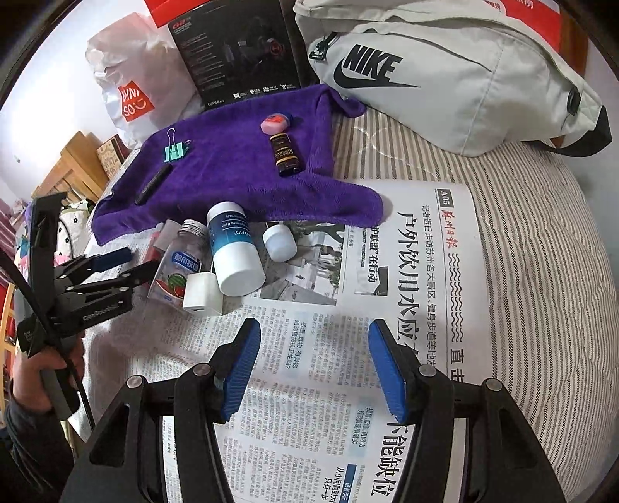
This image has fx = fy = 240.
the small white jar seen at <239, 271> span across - 3.2 centimeters.
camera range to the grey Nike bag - 15.2 centimeters.
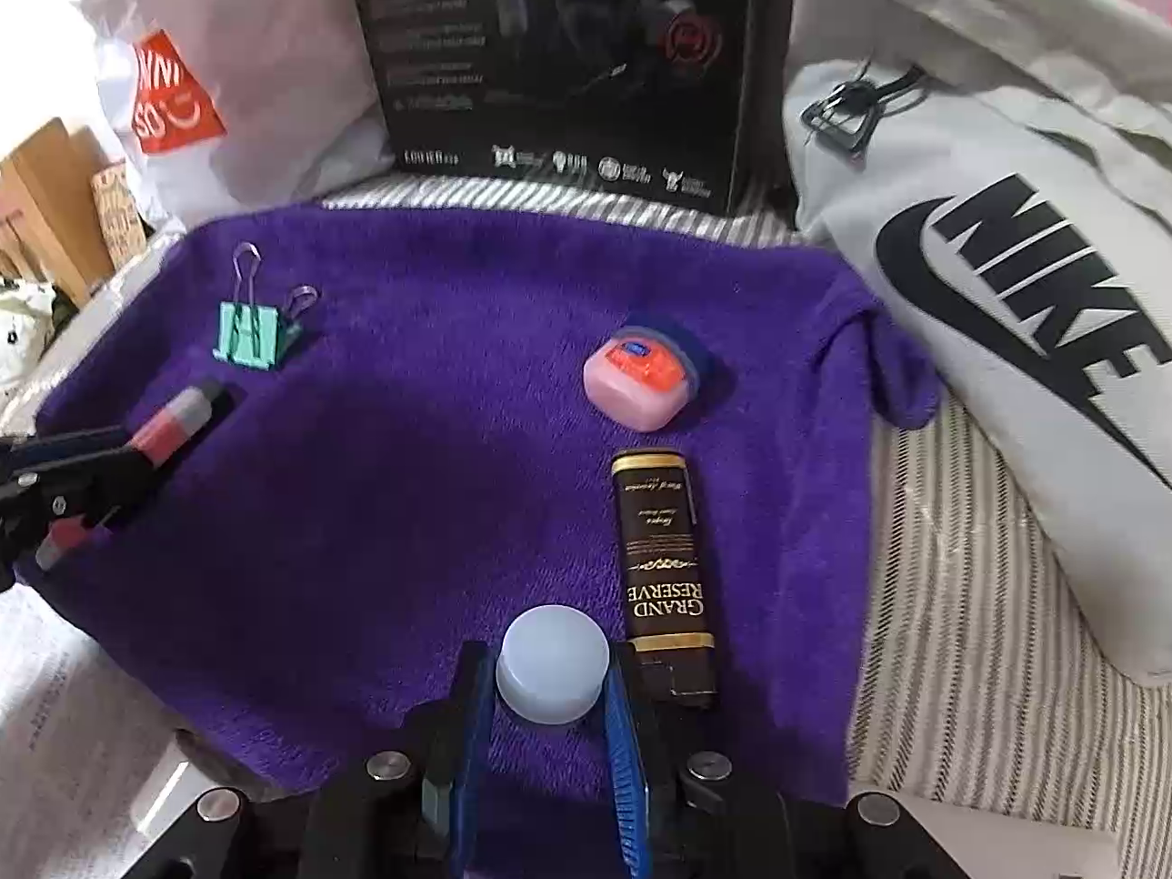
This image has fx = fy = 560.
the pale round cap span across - 2.2 centimeters.
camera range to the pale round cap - 11.2 centimeters.
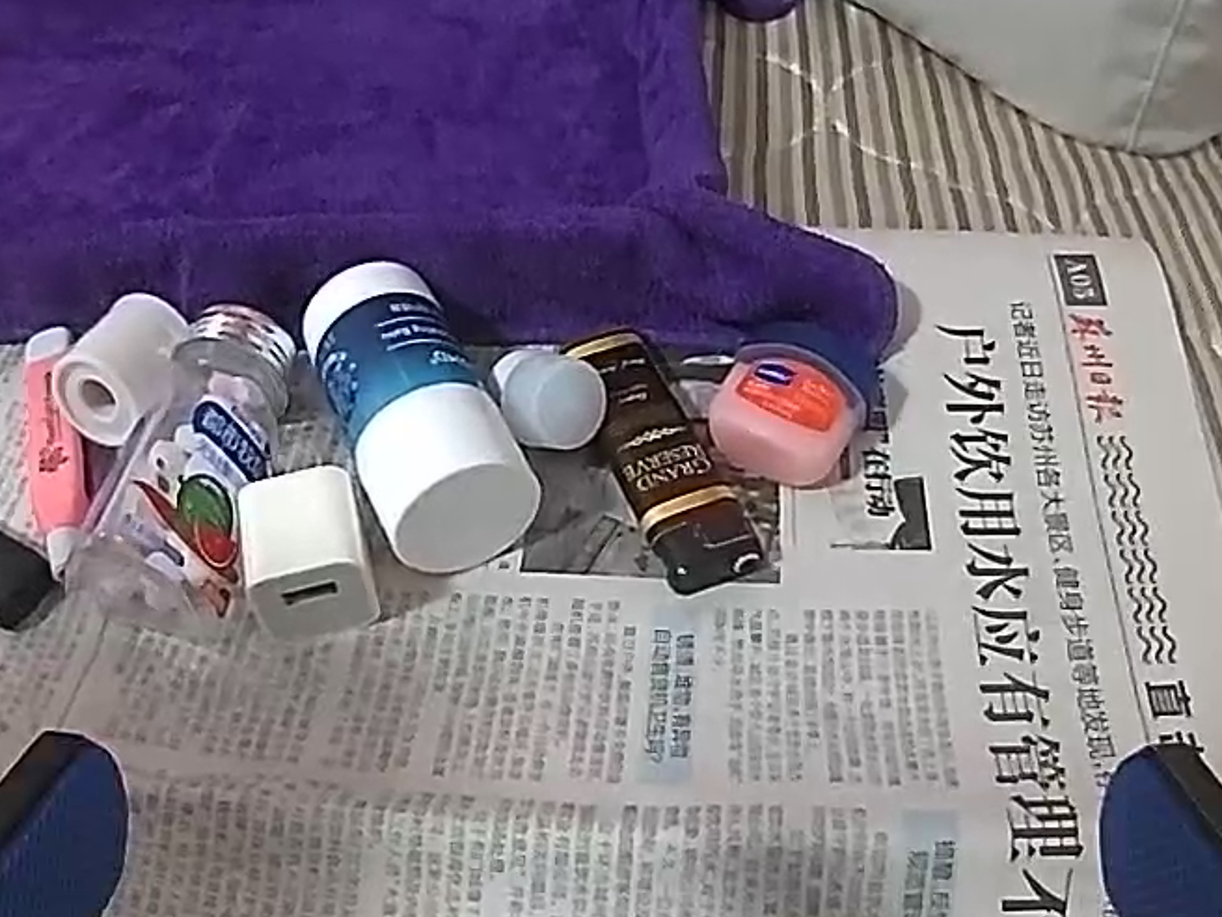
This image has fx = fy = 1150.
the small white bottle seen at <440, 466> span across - 3.4 centimeters.
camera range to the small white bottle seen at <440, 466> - 24.1 centimeters.
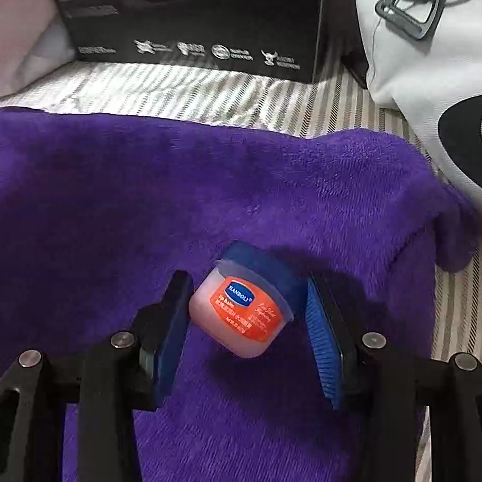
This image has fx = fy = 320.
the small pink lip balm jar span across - 3.3 centimeters.
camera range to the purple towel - 15.6 centimeters.
